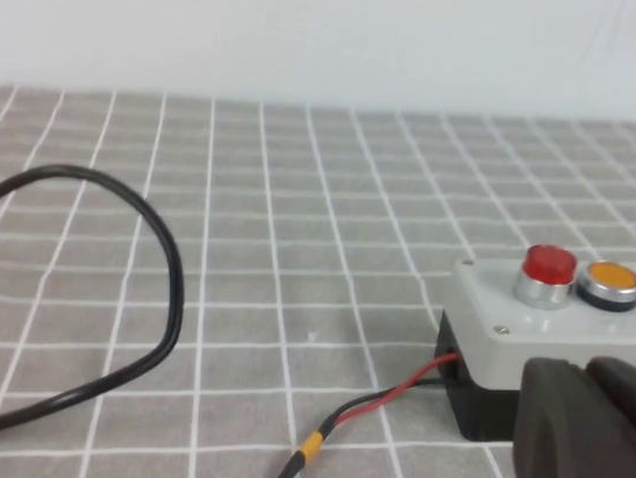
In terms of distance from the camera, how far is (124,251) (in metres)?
0.482

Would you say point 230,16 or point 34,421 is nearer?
point 34,421

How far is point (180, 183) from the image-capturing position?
0.579 meters

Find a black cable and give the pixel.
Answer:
(176, 282)

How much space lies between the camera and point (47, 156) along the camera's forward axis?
1.989 ft

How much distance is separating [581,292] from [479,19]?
0.445 metres

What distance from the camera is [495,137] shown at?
27.92 inches

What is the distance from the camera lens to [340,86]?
749 mm

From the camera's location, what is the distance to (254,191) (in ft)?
1.887

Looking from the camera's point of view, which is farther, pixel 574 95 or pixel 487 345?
pixel 574 95

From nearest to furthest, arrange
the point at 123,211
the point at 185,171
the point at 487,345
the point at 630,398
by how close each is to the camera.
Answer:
the point at 630,398 < the point at 487,345 < the point at 123,211 < the point at 185,171

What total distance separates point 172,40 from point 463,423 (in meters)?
0.514

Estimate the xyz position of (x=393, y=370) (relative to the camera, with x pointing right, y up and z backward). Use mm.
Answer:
(43, -74, -395)

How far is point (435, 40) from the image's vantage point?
72.9 centimetres

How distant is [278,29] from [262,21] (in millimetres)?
18

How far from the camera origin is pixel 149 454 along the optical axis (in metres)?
0.330

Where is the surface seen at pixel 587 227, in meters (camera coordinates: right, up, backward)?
(0.211, 0.009, -0.560)

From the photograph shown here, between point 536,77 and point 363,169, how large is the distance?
0.253 metres
